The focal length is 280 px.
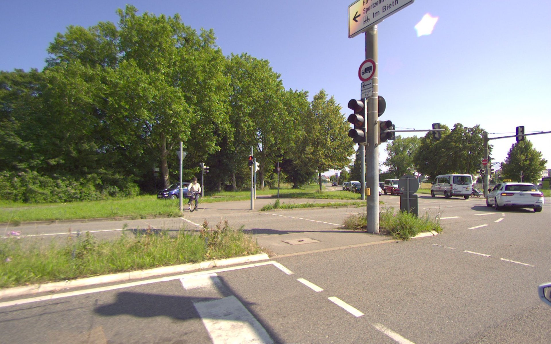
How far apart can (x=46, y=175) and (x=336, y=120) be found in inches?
918

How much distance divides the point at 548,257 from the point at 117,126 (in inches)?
949

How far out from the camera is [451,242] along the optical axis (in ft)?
21.5

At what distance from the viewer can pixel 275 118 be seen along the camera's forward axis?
32.3m

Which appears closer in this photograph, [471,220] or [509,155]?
[471,220]

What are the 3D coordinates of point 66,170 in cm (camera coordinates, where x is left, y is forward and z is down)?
(1586, 2125, -23)

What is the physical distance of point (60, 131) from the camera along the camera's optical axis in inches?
838

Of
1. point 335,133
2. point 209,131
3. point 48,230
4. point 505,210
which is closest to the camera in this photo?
point 48,230

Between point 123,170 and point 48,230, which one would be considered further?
point 123,170

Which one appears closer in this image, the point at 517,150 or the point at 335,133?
the point at 335,133

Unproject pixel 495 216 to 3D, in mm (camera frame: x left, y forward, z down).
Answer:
(-8488, 11009, 1598)

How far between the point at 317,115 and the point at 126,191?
59.9 feet

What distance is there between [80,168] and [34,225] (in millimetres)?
14287

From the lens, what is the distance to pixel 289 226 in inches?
348

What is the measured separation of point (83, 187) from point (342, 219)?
64.7 ft

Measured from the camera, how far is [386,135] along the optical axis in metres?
7.37

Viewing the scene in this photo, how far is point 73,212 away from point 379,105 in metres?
12.0

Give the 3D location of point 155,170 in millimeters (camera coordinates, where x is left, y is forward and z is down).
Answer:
(16161, 37426, -464)

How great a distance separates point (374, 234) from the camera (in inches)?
286

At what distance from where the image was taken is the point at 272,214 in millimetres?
12884

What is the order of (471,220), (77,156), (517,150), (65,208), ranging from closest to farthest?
(471,220) < (65,208) < (77,156) < (517,150)

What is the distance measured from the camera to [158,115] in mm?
23240

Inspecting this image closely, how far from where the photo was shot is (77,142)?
801 inches
